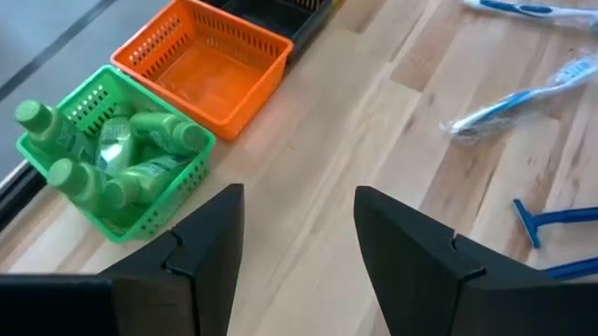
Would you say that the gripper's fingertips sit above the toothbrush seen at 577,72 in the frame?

No

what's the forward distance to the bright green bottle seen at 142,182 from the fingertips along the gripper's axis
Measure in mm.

Approximately 154 millimeters

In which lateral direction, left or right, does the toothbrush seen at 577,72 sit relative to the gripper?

Right

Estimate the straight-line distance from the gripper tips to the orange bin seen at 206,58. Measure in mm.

Approximately 344 millimeters

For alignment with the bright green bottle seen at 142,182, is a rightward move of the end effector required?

No

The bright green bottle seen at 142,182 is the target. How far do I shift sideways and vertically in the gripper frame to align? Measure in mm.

106 millimeters to the left, then 66 millimeters down

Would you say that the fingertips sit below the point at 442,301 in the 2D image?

No

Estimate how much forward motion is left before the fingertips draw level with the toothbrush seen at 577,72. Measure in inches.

Approximately 10.2 inches

